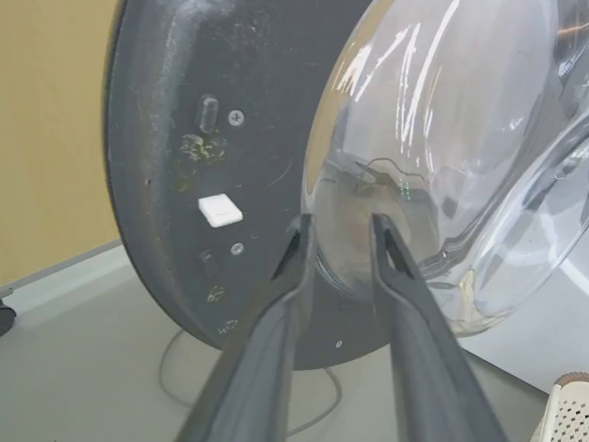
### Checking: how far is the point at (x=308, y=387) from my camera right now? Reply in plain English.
The point at (x=308, y=387) has a depth from the camera of 0.645 m.

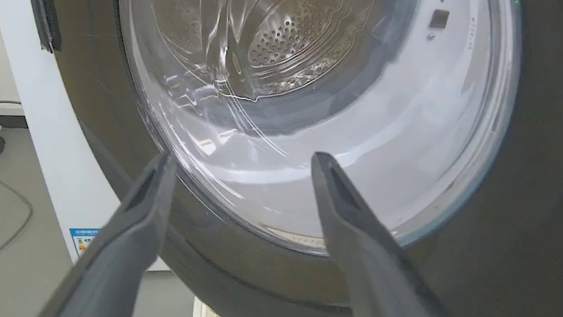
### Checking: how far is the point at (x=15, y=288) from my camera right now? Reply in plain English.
The point at (x=15, y=288) has a depth from the camera of 0.561 m.

